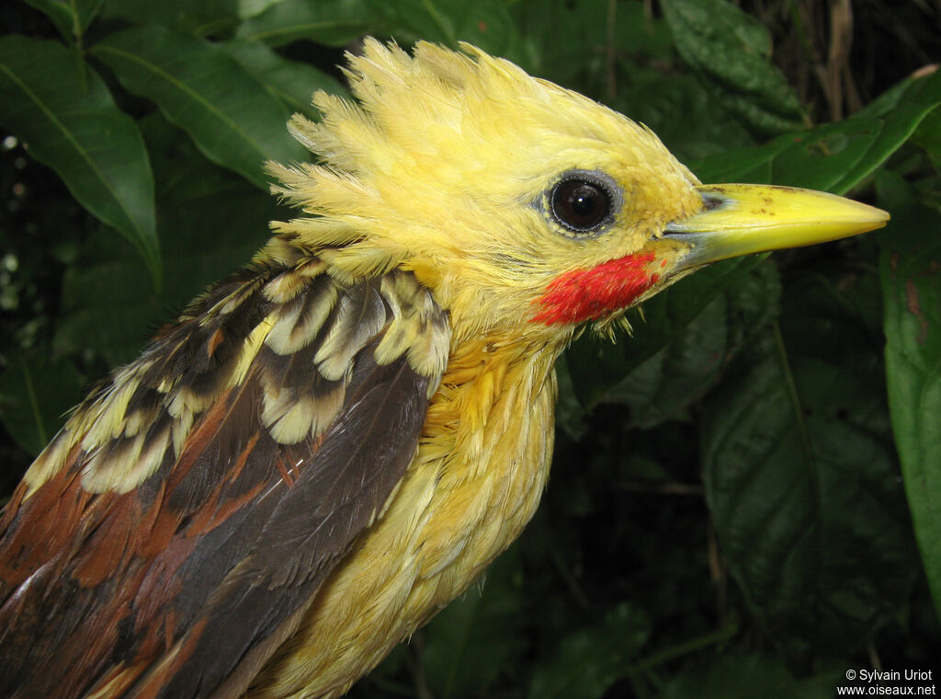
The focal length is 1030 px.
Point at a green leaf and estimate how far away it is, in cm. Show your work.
Pixel: (810, 476)
Endpoints: (800, 279), (818, 655)
Size in the image = √((818 − 800)² + (655 − 279)²) = 376 px
Physical size ≈ 8.0 cm
Depth = focal length × physical size / size in the image = 1030 × 8.0 / 376 = 21.9 cm
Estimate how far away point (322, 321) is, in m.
0.161
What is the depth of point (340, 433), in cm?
15.4
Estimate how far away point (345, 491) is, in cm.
15.2
